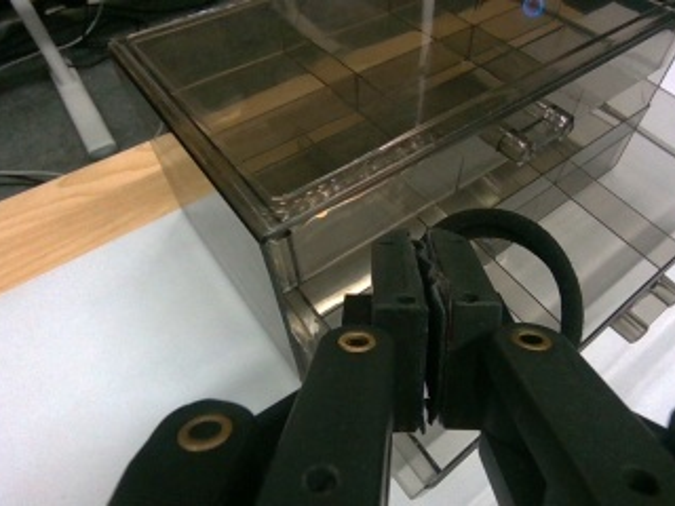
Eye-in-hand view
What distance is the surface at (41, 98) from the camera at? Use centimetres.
142.4 centimeters

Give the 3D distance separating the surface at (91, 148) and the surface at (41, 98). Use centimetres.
36.1 centimeters

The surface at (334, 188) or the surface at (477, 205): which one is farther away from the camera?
the surface at (477, 205)

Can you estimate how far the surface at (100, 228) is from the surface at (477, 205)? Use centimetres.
23.1 centimeters

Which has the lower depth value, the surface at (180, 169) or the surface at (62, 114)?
the surface at (180, 169)

